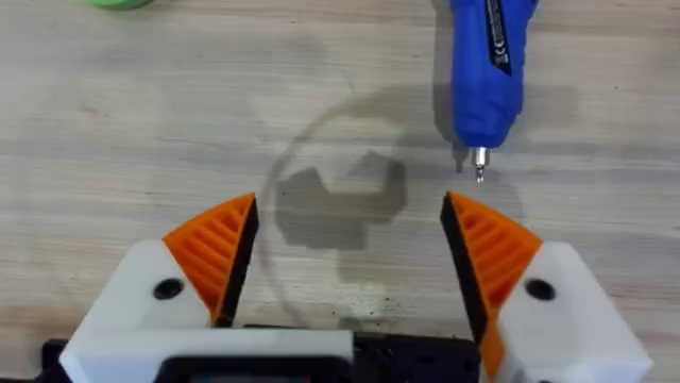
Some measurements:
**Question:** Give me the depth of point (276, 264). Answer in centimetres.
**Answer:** 31.7 cm

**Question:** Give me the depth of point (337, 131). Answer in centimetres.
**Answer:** 29.7 cm

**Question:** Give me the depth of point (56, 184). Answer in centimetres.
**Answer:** 31.3 cm

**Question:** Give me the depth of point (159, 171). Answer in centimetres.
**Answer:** 30.8 cm

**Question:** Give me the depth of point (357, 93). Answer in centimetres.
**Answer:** 29.2 cm

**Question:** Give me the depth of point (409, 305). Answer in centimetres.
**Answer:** 31.8 cm

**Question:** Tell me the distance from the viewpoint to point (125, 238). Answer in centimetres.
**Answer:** 31.8 cm

